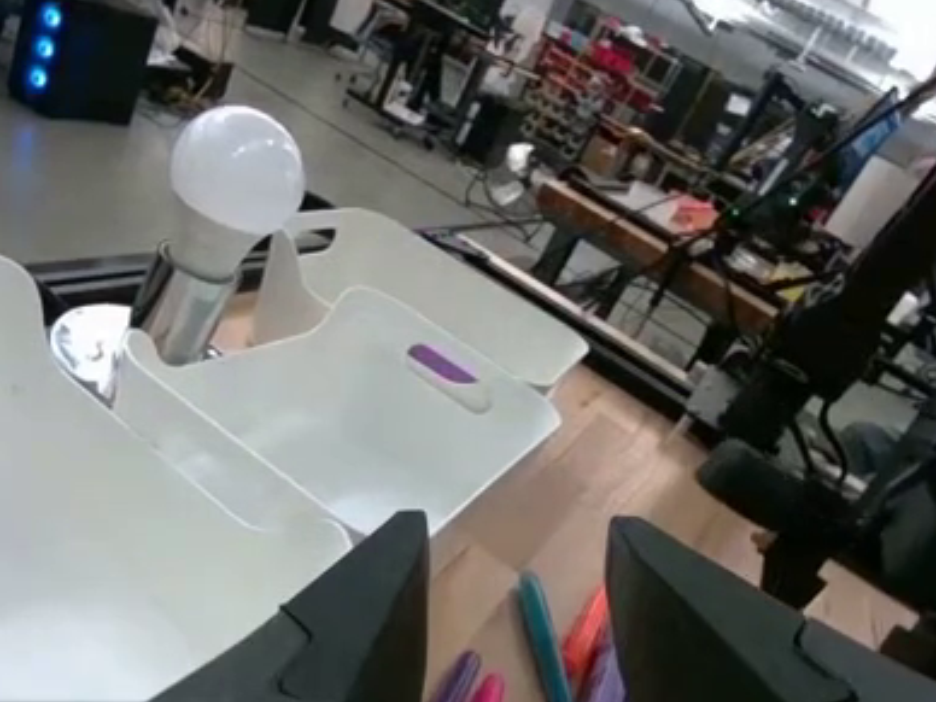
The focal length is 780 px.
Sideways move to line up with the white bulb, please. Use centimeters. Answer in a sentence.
In the left-right direction, the white bulb is displaced from the claw by 10.5 cm left.
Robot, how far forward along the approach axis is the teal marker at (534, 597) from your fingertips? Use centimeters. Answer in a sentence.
The forward offset of the teal marker at (534, 597) from the gripper's fingertips along the tool axis is 24.5 cm.
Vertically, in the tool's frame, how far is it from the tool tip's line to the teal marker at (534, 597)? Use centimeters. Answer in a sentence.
The up/down offset of the teal marker at (534, 597) from the tool axis, in the tool frame, is 16.4 cm down.
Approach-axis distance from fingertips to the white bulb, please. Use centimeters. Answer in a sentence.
In the pointing direction, the distance still to close between the jaws and the white bulb is 24.9 cm.
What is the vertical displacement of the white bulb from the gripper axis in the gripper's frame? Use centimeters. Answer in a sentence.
The up/down offset of the white bulb from the tool axis, in the tool frame, is 4.0 cm up.
